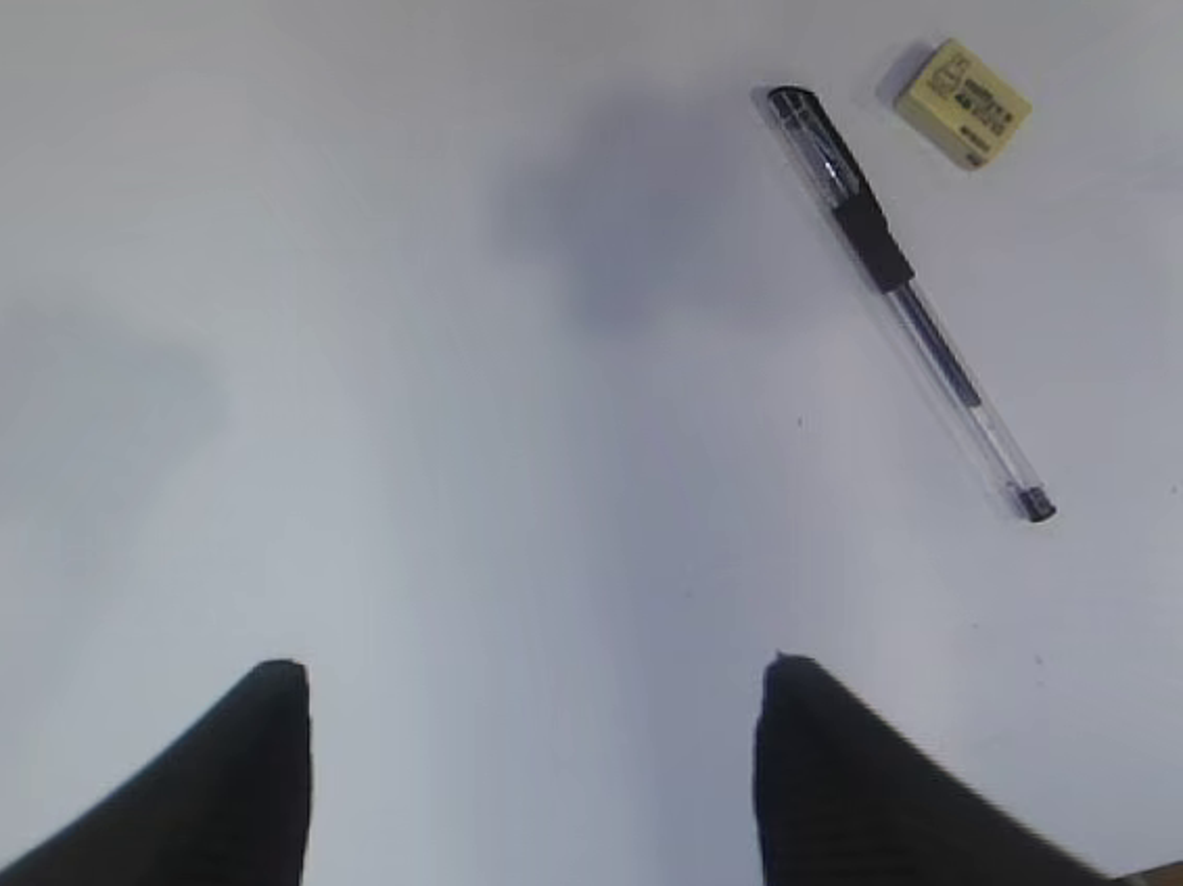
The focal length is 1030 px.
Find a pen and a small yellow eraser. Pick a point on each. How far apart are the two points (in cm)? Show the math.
Pen: pixel (832, 168), depth ≈ 30.2 cm
Small yellow eraser: pixel (958, 101), depth ≈ 30.0 cm
Offset in the image plane ≈ 4.0 cm
Depth offset = 30.2 − 30.0 = 0.2 cm
Distance = √(offset in the image plane² + depth offset²) = √(4.0² + 0.2²) = 4.0 cm
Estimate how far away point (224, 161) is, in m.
0.296
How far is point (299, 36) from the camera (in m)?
0.297
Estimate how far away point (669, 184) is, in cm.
30.6
